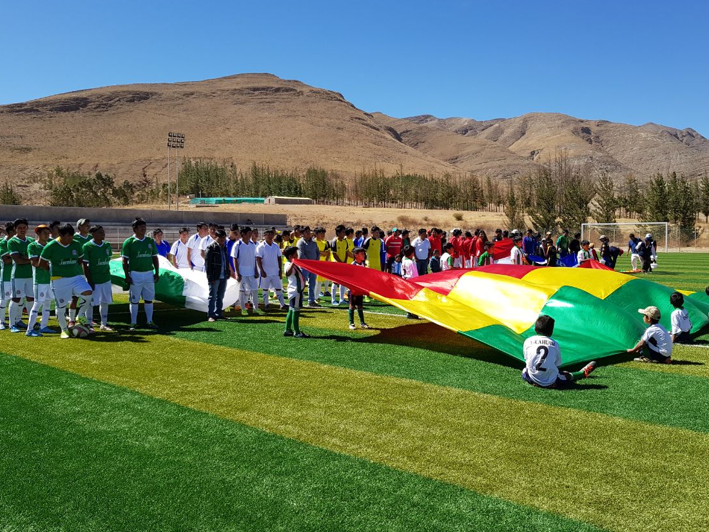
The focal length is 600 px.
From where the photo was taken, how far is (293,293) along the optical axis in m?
11.1

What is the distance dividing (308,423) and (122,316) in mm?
9125

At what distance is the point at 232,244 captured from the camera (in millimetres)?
14856

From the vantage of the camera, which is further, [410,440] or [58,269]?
[58,269]

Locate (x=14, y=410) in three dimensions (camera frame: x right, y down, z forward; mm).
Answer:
(-3811, 1620, 6857)

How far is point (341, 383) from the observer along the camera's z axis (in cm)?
795

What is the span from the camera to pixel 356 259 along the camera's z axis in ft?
49.7

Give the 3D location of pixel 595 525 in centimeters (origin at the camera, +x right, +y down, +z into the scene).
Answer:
(170, 182, 416)

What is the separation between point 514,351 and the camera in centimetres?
832

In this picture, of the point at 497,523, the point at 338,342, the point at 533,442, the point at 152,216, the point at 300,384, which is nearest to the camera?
the point at 497,523

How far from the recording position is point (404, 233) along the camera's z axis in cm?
1956

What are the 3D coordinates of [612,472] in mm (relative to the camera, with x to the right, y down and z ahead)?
(2191, 1751, 5017)

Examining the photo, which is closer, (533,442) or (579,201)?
(533,442)

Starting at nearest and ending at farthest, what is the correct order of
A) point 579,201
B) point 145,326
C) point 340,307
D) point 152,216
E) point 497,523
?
point 497,523 → point 145,326 → point 340,307 → point 152,216 → point 579,201

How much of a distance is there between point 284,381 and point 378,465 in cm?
309

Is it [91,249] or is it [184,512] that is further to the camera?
[91,249]

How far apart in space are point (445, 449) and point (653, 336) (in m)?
4.73

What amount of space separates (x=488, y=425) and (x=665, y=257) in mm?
35489

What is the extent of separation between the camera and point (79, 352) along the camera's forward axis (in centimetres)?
997

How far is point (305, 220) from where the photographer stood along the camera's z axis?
2573 inches

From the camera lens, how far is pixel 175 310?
50.3ft

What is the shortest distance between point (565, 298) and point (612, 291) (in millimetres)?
1033

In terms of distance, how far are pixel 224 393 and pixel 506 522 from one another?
14.1ft
